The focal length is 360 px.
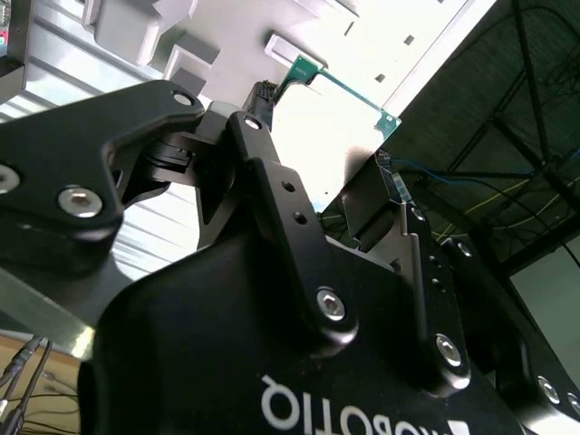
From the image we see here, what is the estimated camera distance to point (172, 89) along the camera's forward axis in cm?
10.6

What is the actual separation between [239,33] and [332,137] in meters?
0.222

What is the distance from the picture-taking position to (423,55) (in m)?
0.331

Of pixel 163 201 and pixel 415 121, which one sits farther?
pixel 415 121

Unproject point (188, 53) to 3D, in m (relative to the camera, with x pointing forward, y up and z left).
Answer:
(0.307, 0.140, 0.085)

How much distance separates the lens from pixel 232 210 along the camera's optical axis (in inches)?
3.94

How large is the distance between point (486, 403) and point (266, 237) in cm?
6.4

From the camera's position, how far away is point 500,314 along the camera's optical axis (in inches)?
4.19

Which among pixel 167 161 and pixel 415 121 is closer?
pixel 167 161

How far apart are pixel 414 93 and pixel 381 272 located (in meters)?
0.302

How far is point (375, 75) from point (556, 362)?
11.84 inches

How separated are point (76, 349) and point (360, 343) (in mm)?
54

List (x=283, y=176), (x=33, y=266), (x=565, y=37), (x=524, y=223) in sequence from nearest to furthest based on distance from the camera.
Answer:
(x=33, y=266) → (x=283, y=176) → (x=565, y=37) → (x=524, y=223)

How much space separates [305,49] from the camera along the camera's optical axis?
32.7cm

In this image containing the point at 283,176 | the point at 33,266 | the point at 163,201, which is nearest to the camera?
the point at 33,266

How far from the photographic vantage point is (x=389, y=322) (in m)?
0.085

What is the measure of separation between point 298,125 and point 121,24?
121mm

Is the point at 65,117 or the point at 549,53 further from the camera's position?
the point at 549,53

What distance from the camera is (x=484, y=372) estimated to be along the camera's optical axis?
103 millimetres

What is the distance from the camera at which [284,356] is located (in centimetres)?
6.5

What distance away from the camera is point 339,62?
335mm

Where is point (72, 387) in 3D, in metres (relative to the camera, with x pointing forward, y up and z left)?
(1.023, -0.494, 0.623)

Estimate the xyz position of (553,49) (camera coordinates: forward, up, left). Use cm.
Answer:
(110.1, 51.8, -82.3)
